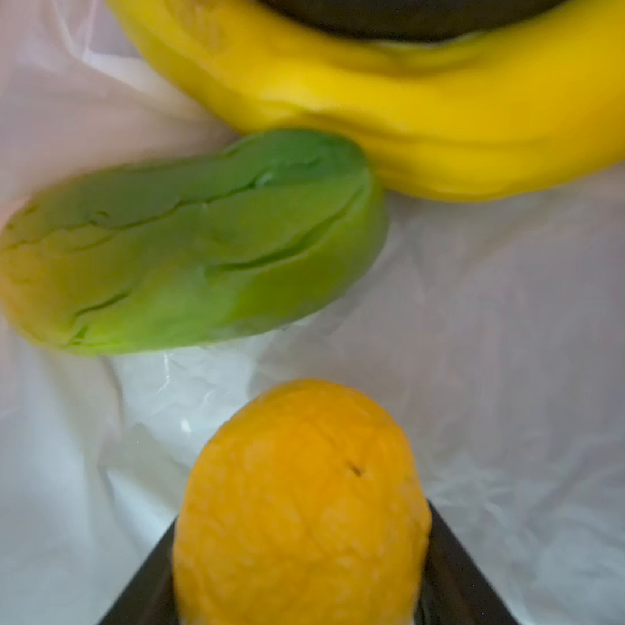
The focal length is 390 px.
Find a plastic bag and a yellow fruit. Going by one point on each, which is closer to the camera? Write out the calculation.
Plastic bag: at (602, 339), depth ≈ 9.1 cm
Yellow fruit: at (306, 514), depth ≈ 6.6 cm
Comparison: 6.6 < 9.1
Closer to the camera: yellow fruit
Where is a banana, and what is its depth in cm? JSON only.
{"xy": [498, 112], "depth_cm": 7.7}
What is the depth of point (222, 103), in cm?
9.6
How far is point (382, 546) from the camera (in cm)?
6.8
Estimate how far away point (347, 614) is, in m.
0.064
